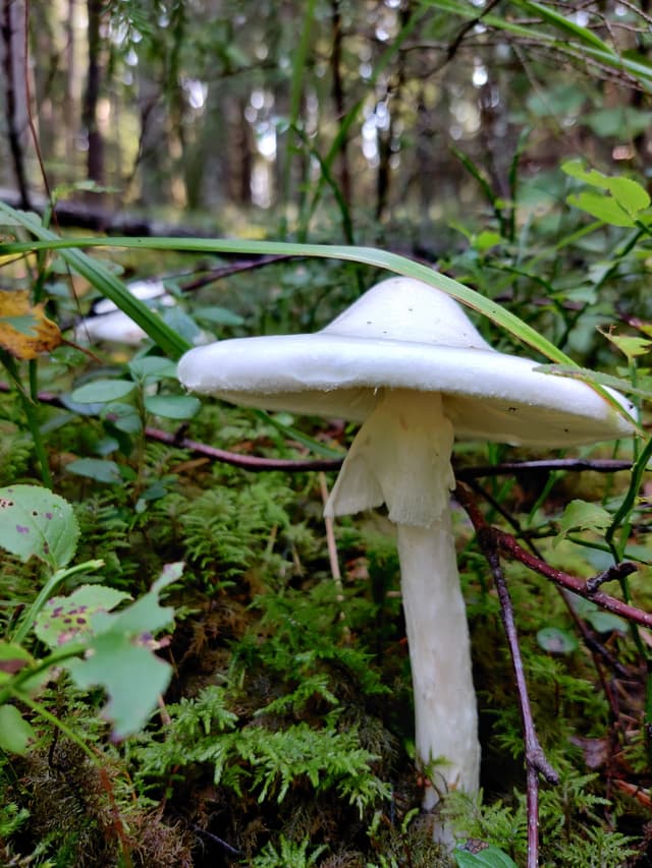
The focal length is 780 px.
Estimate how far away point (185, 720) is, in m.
0.179
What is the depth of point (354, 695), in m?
0.200
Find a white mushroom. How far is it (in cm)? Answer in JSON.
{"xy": [411, 461], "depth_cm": 18.2}
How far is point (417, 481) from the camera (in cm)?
18.1
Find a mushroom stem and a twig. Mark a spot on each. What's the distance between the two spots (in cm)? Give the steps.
Mushroom stem: at (426, 573), depth ≈ 18.8 cm
Twig: at (524, 701), depth ≈ 16.5 cm
Gap across the image ≈ 2.9 cm
Depth gap = 18.8 - 16.5 = 2.3 cm
Total distance = sqrt(gap across the image^2 + depth gap^2) = sqrt(2.9^2 + 2.3^2) = 3.7 cm
